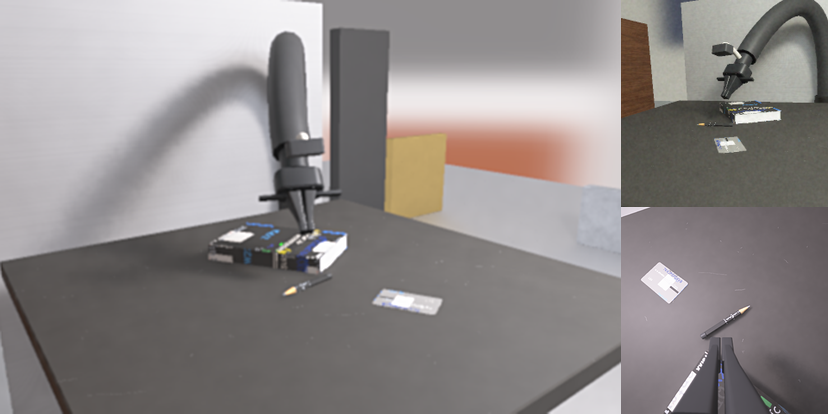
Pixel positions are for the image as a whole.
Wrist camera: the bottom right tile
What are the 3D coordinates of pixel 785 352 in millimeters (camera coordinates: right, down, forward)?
(96, 66, 180)

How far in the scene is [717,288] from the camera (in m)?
0.208

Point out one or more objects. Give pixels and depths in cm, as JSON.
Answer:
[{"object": "card", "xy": [664, 282], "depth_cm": 20.8}, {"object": "pencil", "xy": [722, 323], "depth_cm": 18.1}]

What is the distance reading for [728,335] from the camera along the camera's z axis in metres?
0.185

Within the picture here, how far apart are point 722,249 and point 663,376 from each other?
0.870ft

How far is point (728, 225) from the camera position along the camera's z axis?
0.251 m

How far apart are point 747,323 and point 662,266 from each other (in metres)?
0.208

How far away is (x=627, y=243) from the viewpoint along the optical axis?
0.235m

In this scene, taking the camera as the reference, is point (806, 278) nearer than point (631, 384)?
No

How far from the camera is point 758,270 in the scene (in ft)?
0.722

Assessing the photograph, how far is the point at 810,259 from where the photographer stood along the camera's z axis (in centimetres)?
22.8

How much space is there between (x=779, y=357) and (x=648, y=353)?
21.4 centimetres

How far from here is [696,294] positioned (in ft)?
0.669

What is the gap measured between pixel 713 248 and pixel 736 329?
0.179m

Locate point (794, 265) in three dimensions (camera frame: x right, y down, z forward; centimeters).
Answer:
(13.8, -9.0, 22.4)

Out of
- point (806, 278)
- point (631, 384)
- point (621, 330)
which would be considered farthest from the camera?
point (806, 278)

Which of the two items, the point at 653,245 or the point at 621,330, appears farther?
the point at 653,245

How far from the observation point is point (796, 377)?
17.0 centimetres
